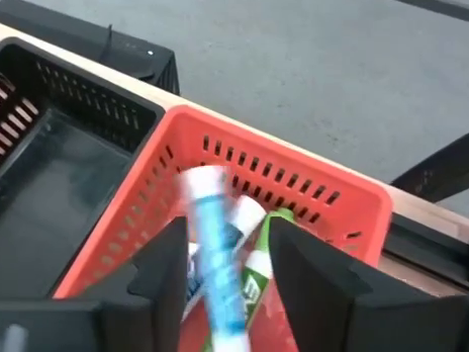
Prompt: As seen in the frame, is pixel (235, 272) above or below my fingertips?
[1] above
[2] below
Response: [2]

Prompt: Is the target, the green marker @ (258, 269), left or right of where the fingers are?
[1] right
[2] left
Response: [1]

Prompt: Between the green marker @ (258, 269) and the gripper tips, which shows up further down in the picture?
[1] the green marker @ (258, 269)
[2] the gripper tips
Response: [1]

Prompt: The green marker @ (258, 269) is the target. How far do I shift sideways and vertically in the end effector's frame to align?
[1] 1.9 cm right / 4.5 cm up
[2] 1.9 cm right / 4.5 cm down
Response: [2]

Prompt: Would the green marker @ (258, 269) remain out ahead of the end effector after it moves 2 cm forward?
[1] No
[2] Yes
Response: [2]

